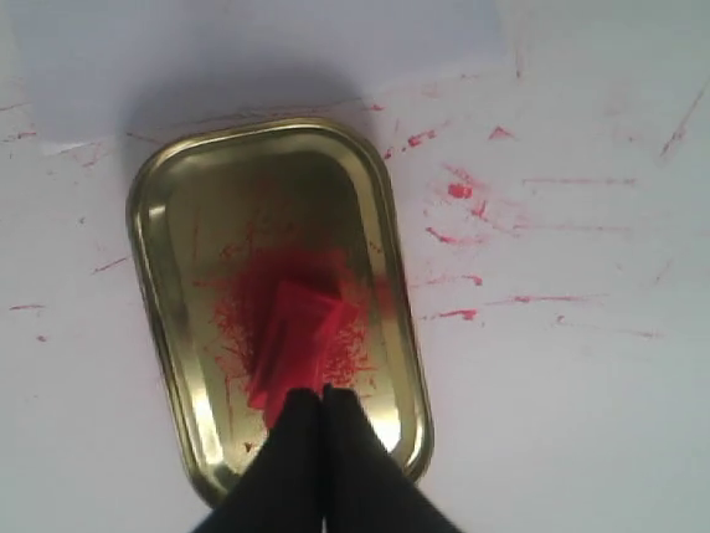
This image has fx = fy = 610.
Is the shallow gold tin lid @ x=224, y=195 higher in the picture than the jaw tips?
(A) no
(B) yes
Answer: (B)
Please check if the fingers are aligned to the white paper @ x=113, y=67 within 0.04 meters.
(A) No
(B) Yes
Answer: (A)
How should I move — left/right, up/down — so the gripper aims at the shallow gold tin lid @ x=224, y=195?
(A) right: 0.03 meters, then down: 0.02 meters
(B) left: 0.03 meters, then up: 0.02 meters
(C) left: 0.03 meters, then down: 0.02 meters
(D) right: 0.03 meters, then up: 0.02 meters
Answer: (B)
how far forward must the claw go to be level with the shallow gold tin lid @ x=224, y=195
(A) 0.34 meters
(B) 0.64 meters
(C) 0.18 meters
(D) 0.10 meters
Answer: (D)
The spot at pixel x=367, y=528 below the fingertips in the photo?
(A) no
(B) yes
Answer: (B)
